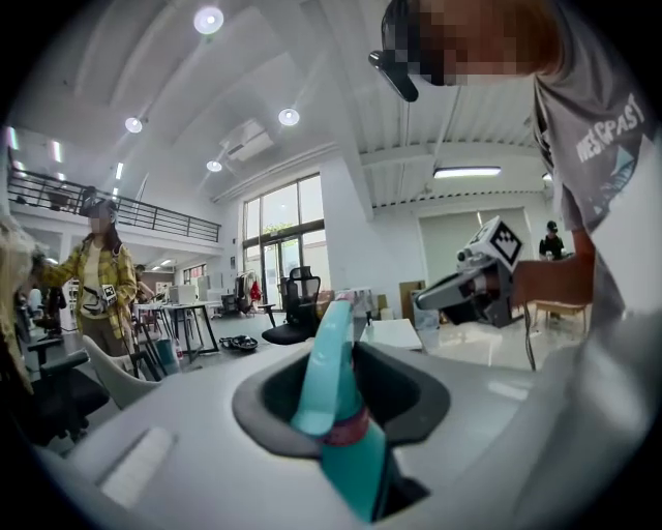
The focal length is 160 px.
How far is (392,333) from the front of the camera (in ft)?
3.660

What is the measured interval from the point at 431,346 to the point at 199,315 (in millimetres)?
7600

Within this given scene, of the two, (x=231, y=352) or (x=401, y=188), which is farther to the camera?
(x=401, y=188)

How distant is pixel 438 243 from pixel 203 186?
27.757 ft

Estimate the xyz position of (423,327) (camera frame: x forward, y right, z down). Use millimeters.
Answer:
(2831, 1825, 1295)

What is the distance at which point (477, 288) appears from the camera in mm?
175

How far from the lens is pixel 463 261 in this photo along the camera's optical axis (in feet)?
0.728

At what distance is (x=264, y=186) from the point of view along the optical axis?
5.044 meters

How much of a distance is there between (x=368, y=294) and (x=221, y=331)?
138.46 inches

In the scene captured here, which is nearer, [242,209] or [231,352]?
[231,352]

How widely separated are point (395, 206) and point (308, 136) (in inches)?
128.22

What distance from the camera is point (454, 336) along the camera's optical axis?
2.210m

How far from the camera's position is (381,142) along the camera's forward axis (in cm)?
171.0

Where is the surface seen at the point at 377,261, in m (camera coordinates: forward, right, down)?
(3.779, 1.048, -0.080)

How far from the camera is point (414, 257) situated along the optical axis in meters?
3.535

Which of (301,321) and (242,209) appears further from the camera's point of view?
(242,209)

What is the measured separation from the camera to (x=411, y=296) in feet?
10.740
